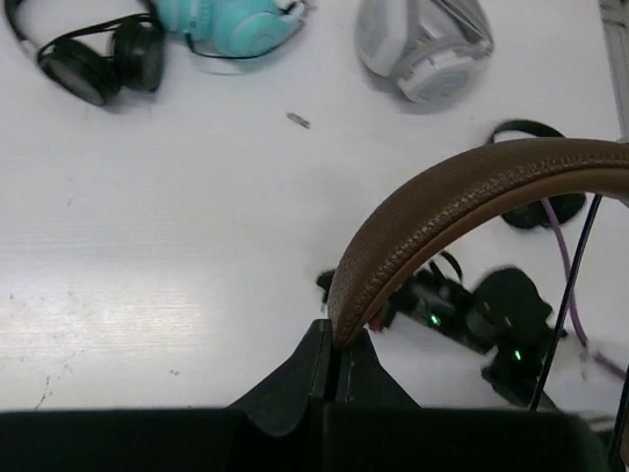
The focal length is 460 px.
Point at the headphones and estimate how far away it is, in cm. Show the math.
Pixel: (245, 29)
Edges: (167, 29), (298, 29)
Apparent span = 298 - 167 = 131 px
Physical span ≈ 15.3 cm
Depth = focal length · physical span / apparent span = 460 · 15.3 / 131 = 53.7 cm
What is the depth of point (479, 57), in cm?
58.5
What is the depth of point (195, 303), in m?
0.504
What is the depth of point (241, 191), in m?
0.539
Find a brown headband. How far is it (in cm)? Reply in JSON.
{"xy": [484, 182], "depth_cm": 11.1}
